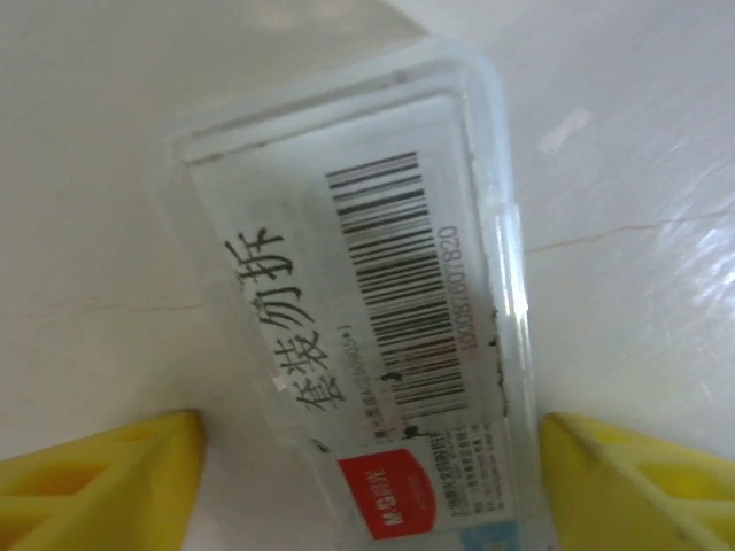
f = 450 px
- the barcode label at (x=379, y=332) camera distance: 0.077 metres
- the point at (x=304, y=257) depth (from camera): 0.071 metres
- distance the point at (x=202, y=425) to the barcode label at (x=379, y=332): 0.044 metres
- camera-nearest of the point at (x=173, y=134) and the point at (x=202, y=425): the point at (x=173, y=134)
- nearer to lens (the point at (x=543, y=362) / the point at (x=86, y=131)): the point at (x=86, y=131)
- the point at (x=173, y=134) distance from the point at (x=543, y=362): 0.075 metres
